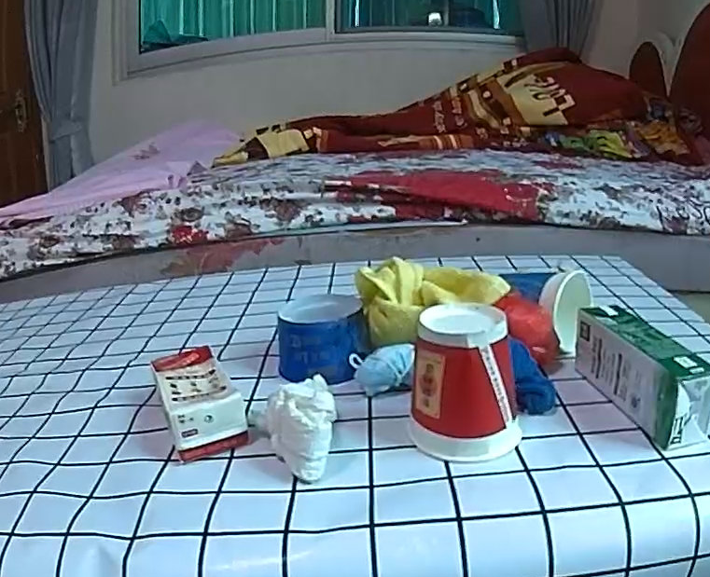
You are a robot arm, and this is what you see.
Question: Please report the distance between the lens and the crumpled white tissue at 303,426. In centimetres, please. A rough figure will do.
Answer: ~31 centimetres

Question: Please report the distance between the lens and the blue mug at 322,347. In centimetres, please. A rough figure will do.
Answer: ~43 centimetres

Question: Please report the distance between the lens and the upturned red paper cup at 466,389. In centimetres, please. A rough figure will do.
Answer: ~32 centimetres

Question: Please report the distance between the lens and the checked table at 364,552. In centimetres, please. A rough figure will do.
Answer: ~26 centimetres

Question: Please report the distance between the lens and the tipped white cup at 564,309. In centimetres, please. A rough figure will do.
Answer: ~44 centimetres

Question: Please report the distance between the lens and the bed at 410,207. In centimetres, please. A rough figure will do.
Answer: ~82 centimetres

